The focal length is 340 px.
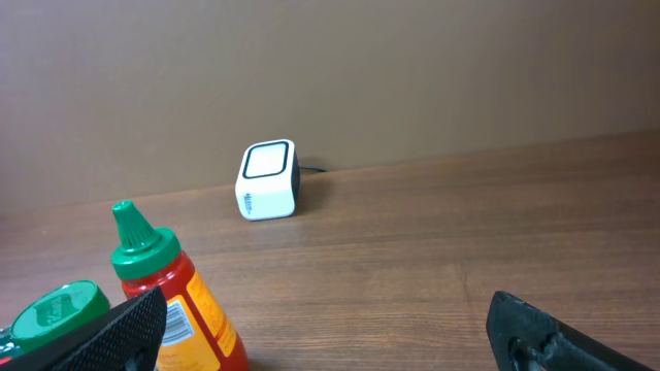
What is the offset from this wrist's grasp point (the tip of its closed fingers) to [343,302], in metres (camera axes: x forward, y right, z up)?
(0.246, 0.018, -0.085)

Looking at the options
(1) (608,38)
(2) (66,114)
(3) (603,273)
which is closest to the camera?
(3) (603,273)

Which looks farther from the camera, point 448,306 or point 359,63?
point 359,63

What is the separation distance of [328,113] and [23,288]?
53.1 centimetres

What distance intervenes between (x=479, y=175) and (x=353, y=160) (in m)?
0.218

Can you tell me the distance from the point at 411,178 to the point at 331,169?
0.524ft

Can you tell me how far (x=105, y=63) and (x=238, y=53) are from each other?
0.247m

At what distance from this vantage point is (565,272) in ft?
1.047

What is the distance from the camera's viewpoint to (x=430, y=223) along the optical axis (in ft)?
1.417

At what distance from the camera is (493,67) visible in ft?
1.727

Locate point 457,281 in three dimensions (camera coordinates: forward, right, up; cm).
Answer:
(33.6, 13.2, -9.8)

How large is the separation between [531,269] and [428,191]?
0.196 meters

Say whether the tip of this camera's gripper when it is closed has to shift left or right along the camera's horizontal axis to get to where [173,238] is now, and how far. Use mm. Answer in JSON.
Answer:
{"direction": "left", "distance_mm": 100}

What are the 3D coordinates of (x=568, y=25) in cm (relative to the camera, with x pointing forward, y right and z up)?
(48.9, 35.7, 23.6)

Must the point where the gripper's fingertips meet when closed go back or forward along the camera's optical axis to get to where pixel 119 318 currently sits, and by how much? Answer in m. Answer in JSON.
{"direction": "back", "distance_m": 0.021}

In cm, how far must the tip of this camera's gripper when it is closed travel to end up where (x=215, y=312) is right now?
17.9

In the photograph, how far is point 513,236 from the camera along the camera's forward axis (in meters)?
0.380

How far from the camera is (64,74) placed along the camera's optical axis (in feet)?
1.989

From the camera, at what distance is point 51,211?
0.734m

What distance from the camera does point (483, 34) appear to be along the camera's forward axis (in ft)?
1.661

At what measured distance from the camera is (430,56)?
52.9cm

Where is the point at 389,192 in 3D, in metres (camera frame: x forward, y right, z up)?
(0.524, 0.098, -0.012)

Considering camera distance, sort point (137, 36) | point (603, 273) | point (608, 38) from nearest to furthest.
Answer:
point (603, 273)
point (608, 38)
point (137, 36)

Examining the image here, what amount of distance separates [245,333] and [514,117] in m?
0.524

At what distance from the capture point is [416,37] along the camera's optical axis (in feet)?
1.700

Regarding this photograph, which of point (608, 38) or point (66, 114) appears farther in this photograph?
point (66, 114)

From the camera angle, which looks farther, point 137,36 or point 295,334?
point 137,36
